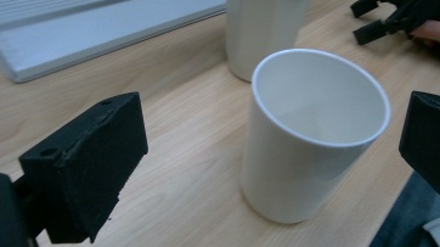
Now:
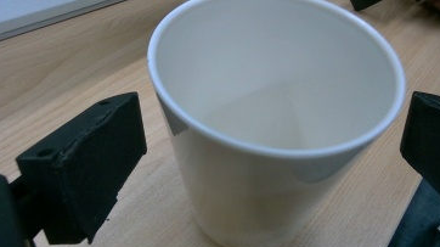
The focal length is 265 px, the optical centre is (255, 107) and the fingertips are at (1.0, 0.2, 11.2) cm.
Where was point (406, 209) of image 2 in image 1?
[395, 202]
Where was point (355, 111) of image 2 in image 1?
[360, 125]
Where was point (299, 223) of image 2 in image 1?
[318, 204]
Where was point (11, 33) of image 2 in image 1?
[90, 56]
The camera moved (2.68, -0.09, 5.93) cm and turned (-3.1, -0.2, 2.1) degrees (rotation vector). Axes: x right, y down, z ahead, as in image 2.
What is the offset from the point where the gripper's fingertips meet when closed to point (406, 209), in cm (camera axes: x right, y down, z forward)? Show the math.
Match in image 1: (395, 202)
Lens distortion: small
Without the rotation = (395, 202) rotated by (3.1, 0.2, -2.1) degrees = (397, 181)
Disparity in y = 181 - 209 = -28 px
Pixels from centre = 181 - 107 = 74 px
Depth = (focal length × move down - pixels from centre × move ahead) / disparity = (265 × (-0.09) - 74 × 5.93) / (-28) = (-23.85 - 438.82) / (-28) = -462.67 / (-28) = 16.5 cm
Right of the camera ≈ 9.5 cm
Down from the camera ≈ 6.5 cm
Offset = (right, down, depth) - fingertips = (9.5, 6.5, 16.5) - (1.0, 0.2, 11.2) = (8.5, 6.3, 5.3) cm
Would closing now pinch that exact spot? no
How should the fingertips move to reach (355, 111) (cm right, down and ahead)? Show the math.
Match in image 1: (360, 125)
Lens distortion: small
Without the rotation = (360, 125) rotated by (3.1, 0.2, -2.1) degrees = (361, 107)
Disparity in x = 361 - 355 = 6 px, too small to triangulate
Depth ≈ 9.4 cm
Right of the camera = (x - centre x) × depth / focal length = (355 - 255) × 9.4 / 265 = 3.5 cm
Down from the camera = (y - centre y) × depth / focal length = (111 - 107) × 9.4 / 265 = 0.1 cm
Offset = (right, down, depth) - fingertips = (3.5, 0.1, 9.4) - (1.0, 0.2, 11.2) = (2.5, -0.1, -1.8) cm
Would closing now pinch that exact spot? maybe
